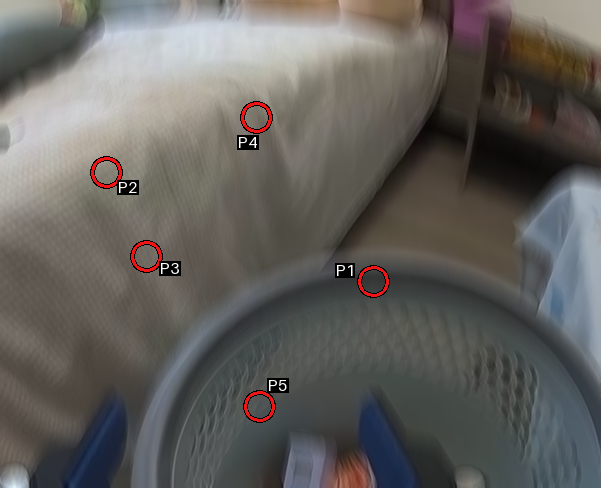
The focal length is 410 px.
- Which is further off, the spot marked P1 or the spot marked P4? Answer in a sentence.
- The spot marked P4 lies farther out.
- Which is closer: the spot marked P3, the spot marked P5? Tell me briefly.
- Should be the spot marked P5.
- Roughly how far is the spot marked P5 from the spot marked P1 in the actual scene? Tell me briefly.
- approx 0.117 meters
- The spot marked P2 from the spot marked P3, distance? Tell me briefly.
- Somewhere around 0.089 meters.
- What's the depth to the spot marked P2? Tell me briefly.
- Somewhere near 0.327 meters.
